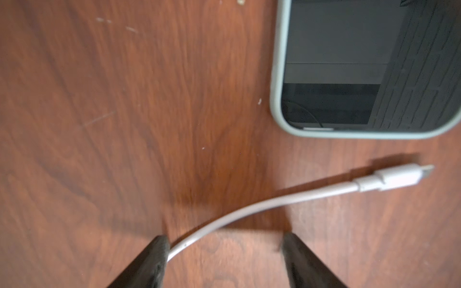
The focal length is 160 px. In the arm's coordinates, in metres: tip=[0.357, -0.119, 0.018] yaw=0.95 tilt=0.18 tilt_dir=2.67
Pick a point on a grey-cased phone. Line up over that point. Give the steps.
Grey-cased phone: pixel (349, 62)
Where the gripper would land: (228, 235)
Offset right in the picture ≈ 0.047 m
Offset up in the picture ≈ 0.086 m
Picture right, in the arm's axes = (cos(yaw), sin(yaw)) = (cos(0.95), sin(0.95)) = (0.582, 0.813)
Picture up, in the arm's axes = (-sin(yaw), cos(yaw)) = (-0.813, 0.582)
Move = offset right · picture right + offset up · picture up = 0.047 · (0.582, 0.813) + 0.086 · (-0.813, 0.582) = (-0.043, 0.088) m
Target = tip + move = (0.357, -0.119) + (-0.043, 0.088) = (0.314, -0.031) m
Distance to move = √((-0.043)² + 0.088²) = 0.098 m
Lined up before the move (within 0.02 m)? 0.098 ≥ 0.02, so no
